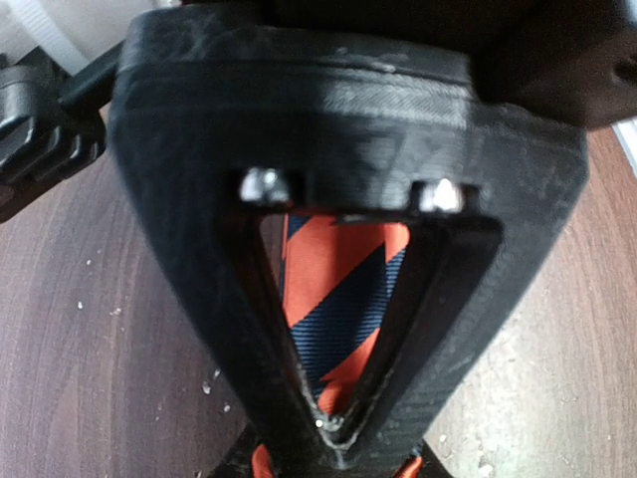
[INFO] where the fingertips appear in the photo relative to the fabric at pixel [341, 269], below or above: Below.
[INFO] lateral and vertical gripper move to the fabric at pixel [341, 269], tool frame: Right: 0.3 centimeters / up: 3.6 centimeters.
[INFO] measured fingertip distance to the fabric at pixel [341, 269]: 4.9 centimeters.
